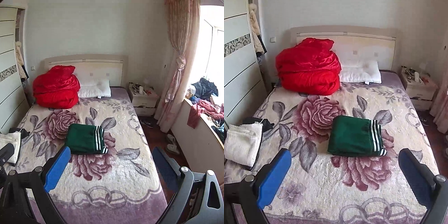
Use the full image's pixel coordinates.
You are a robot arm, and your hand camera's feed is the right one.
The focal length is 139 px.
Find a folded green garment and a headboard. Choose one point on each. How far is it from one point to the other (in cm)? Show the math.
Folded green garment: at (354, 136), depth: about 84.7 cm
Headboard: at (366, 43), depth: about 156.8 cm
Difference in the image plane: about 101.3 cm
Depth difference = 156.8 - 84.7 = 72.1 cm
Straight-line distance = sqrt(difference in the image plane^2 + depth difference^2) = sqrt(101.3^2 + 72.1^2) = 124.3 cm
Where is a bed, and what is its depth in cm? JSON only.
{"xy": [388, 193], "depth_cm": 61.5}
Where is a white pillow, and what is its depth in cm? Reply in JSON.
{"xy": [361, 74], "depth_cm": 151.0}
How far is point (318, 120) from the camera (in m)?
1.036
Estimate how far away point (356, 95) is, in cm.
131.1
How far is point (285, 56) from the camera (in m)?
1.170
